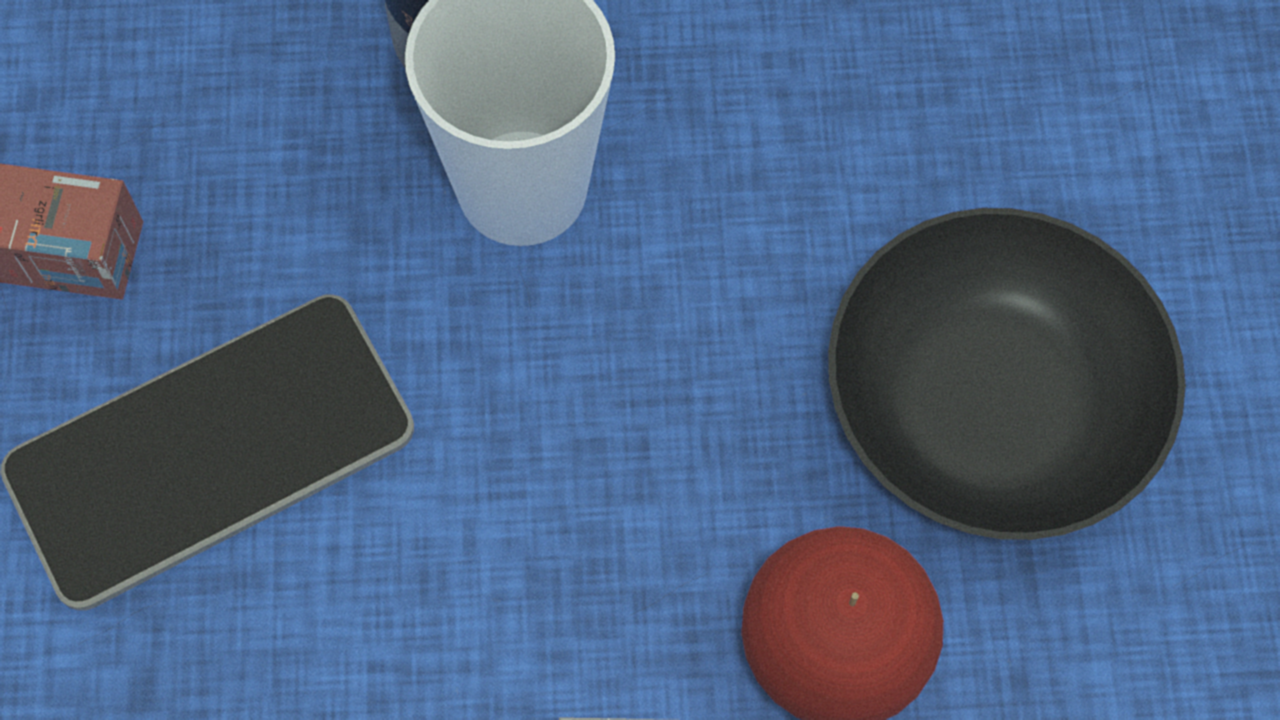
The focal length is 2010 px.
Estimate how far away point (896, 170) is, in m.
0.903
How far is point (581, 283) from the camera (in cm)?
88.0
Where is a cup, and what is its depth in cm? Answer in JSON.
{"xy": [513, 97], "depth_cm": 88.0}
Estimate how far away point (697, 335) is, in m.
0.872
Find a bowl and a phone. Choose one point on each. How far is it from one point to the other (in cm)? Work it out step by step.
Bowl: at (1006, 373), depth ≈ 86.2 cm
Phone: at (205, 451), depth ≈ 84.0 cm
Offset across the image ≈ 34.0 cm
Depth offset = 86.2 − 84.0 = 2.2 cm
Total distance = √(offset across the image² + depth offset²) = √(34.0² + 2.2²) = 34.1 cm
